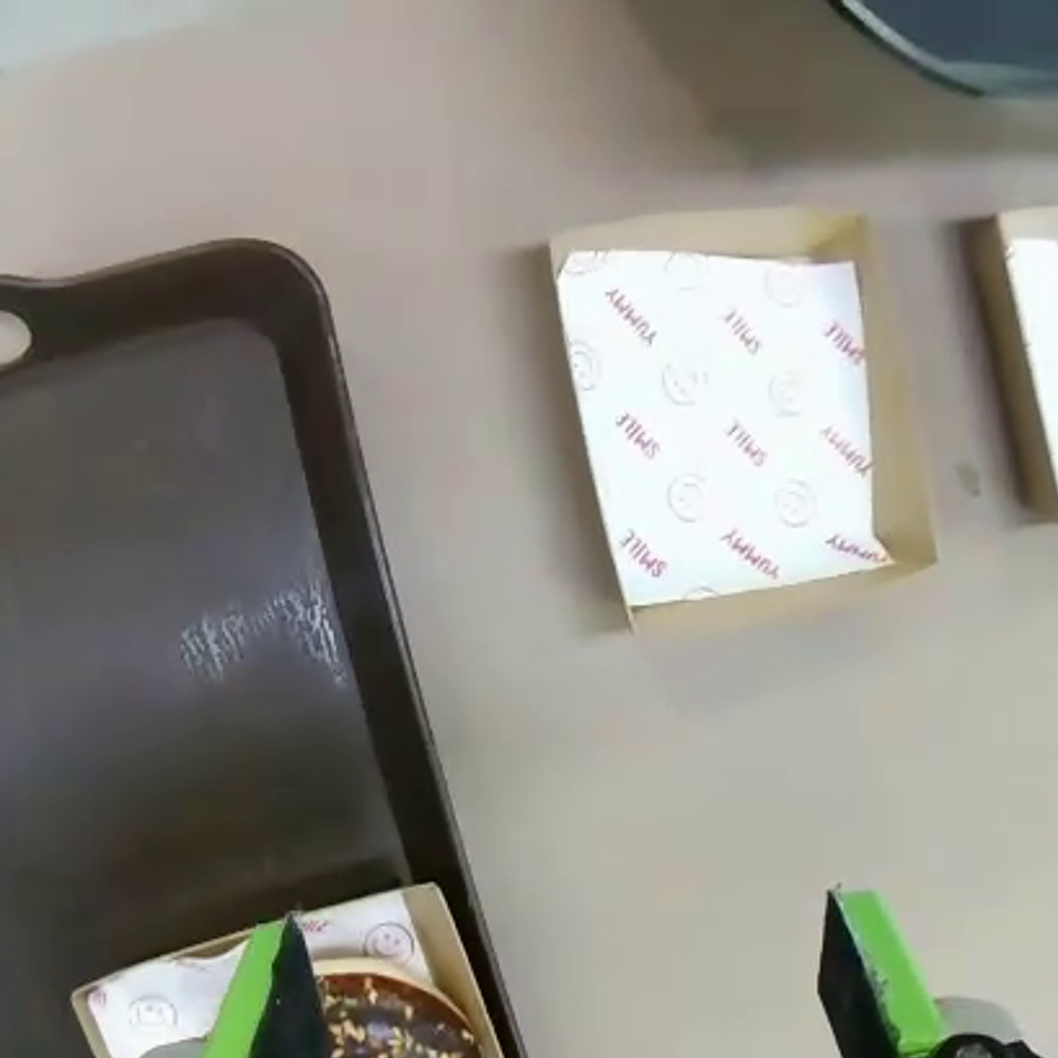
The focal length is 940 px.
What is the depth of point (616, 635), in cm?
34.4
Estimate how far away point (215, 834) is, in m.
0.30
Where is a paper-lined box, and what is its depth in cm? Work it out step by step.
Location: (735, 363)
Edge pixels: (708, 213), (782, 607)
Apparent size = sqrt((782 - 708)**2 + (607 - 213)**2) = 401 px
Physical size ~ 15.1 cm
Distance from the camera = focal length * physical size / apparent size = 940 * 15.1 / 401 = 35.4 cm
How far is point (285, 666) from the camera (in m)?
0.30
